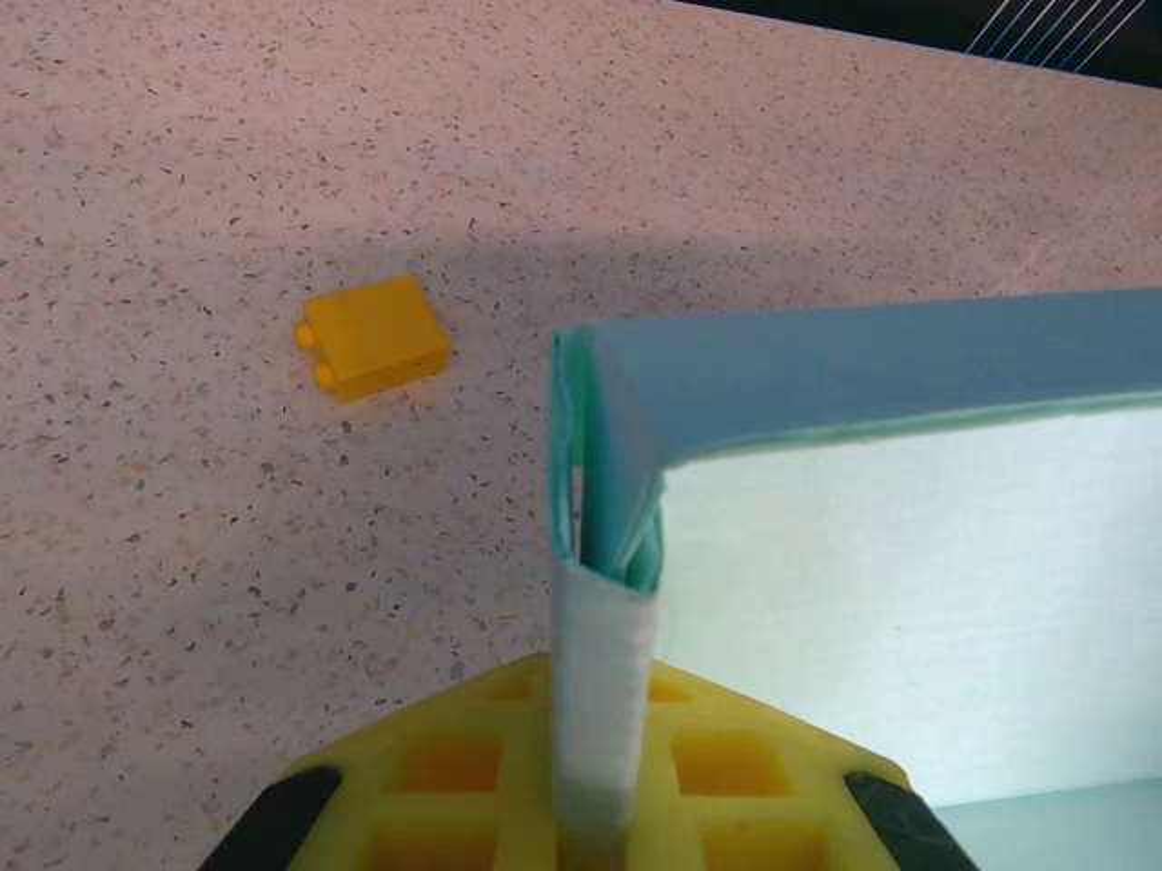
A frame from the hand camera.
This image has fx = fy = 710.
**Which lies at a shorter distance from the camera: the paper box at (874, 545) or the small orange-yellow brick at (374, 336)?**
The paper box sits closer.

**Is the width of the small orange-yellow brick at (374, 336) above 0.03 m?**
yes

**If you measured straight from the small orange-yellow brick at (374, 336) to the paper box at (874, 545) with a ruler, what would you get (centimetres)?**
Somewhere around 17.3 cm.

